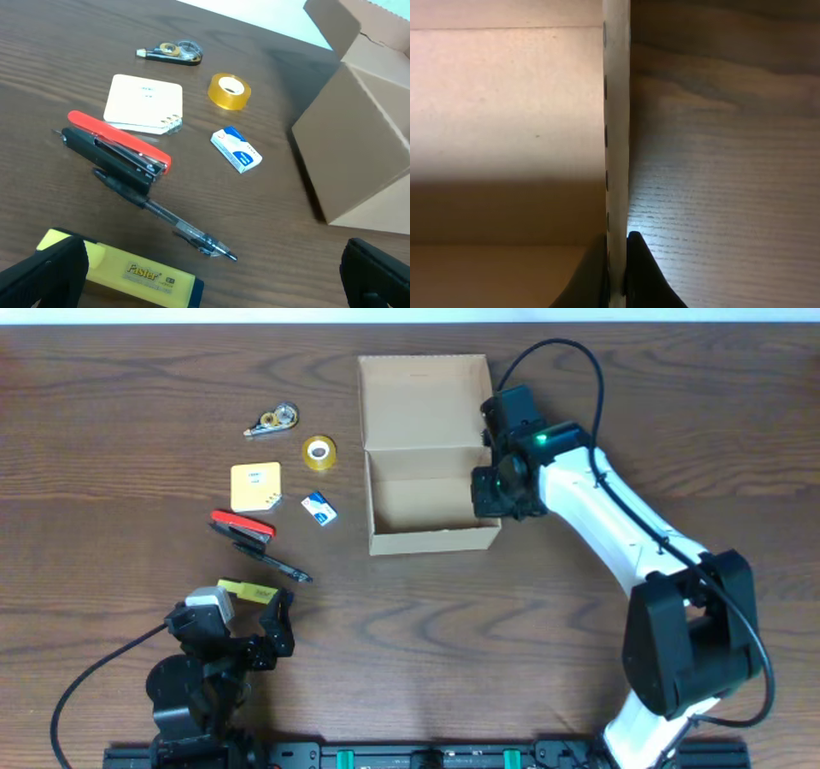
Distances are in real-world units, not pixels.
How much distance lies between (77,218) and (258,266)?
15.3 centimetres

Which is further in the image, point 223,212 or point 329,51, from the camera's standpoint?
point 329,51

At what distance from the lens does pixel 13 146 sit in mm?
242

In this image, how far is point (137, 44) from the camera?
0.398 metres

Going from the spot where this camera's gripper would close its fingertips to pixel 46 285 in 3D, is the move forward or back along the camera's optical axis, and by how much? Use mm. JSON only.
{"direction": "back", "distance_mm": 19}

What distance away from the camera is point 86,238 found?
0.210 m

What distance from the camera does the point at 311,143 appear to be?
30.6 centimetres

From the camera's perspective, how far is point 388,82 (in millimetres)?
304

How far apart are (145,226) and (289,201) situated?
151mm

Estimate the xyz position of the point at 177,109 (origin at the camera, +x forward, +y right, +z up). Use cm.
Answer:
(31.1, -3.0, 4.9)

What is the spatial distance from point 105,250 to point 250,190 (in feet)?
0.492

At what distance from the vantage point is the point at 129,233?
0.222 metres

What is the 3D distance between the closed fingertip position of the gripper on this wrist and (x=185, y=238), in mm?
141

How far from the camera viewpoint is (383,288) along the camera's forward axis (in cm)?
7.2

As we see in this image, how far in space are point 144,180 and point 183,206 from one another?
1.74 inches

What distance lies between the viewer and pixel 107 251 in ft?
0.641

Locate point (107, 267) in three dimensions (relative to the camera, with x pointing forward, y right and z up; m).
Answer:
(0.190, -0.066, -0.077)

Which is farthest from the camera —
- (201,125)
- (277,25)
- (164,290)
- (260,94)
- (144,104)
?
(277,25)

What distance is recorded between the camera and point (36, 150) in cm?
24.6

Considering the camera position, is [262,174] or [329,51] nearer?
[262,174]

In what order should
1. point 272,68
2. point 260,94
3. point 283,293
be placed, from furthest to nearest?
point 272,68, point 260,94, point 283,293

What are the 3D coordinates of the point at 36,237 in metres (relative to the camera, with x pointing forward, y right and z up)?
(0.202, -0.122, -0.060)

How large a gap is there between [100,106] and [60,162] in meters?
0.082

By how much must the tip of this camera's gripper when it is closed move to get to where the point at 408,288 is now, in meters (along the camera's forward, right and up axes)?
(-0.032, 0.046, 0.002)

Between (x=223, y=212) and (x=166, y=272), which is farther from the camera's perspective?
(x=223, y=212)

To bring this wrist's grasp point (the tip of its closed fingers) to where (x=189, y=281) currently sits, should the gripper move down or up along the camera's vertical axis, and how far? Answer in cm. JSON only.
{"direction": "down", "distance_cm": 5.7}

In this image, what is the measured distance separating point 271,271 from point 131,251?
118 millimetres
